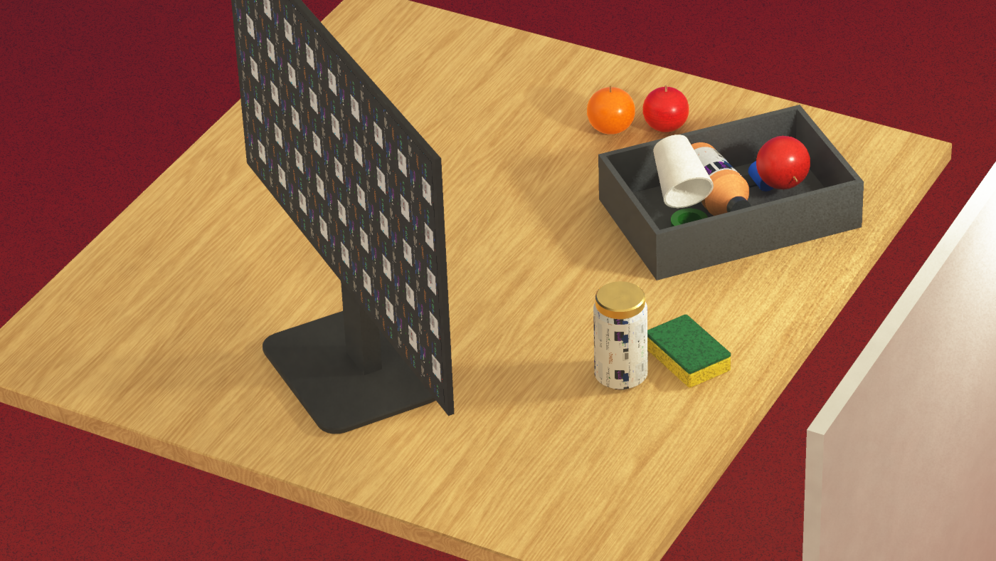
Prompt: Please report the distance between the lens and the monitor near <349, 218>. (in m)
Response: It's 3.95m away.

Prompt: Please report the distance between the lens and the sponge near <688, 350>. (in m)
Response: It's 4.11m away.

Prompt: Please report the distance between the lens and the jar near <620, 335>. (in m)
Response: It's 4.04m away.

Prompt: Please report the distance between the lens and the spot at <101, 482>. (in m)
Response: It's 5.10m away.

